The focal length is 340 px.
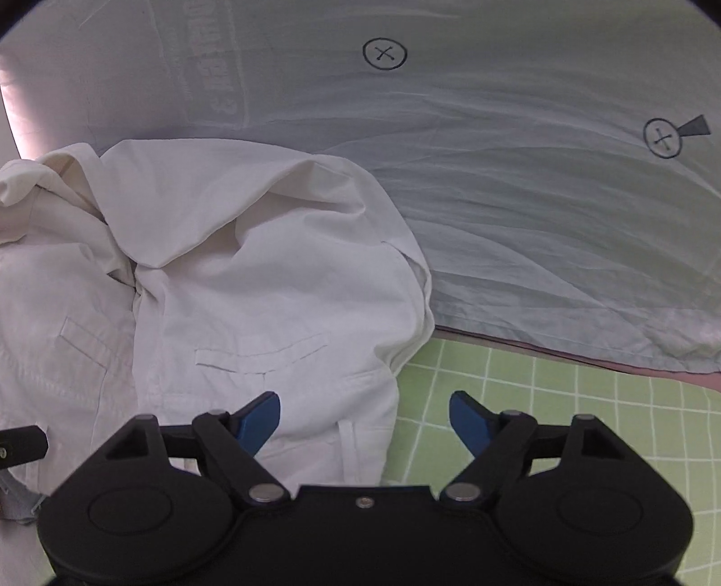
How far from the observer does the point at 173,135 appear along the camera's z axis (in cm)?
27.3

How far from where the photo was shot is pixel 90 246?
202 millimetres

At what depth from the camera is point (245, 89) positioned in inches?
8.82

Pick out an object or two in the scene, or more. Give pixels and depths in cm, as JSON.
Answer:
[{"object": "green grid mat", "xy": [563, 405], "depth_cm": 21.4}, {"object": "pale grey printed sheet", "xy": [517, 225], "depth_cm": 23.4}]

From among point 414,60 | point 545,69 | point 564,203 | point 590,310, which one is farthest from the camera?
point 590,310

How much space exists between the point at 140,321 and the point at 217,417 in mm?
199

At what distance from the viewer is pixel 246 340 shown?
9.06 inches

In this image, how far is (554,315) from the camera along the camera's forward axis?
0.25m

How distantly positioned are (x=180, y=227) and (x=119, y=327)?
96 millimetres

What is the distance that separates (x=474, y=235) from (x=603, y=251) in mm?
107

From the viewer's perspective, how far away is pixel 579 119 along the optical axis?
6.38 inches

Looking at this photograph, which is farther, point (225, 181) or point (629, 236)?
point (225, 181)

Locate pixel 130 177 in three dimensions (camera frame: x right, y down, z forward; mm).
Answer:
(-211, -120, 230)

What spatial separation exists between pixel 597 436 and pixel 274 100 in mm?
296

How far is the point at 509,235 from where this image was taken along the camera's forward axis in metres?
0.24

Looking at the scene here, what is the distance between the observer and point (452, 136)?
0.702 ft

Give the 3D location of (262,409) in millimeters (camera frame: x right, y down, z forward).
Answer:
(-37, 34, 111)

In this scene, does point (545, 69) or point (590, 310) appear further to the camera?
point (590, 310)
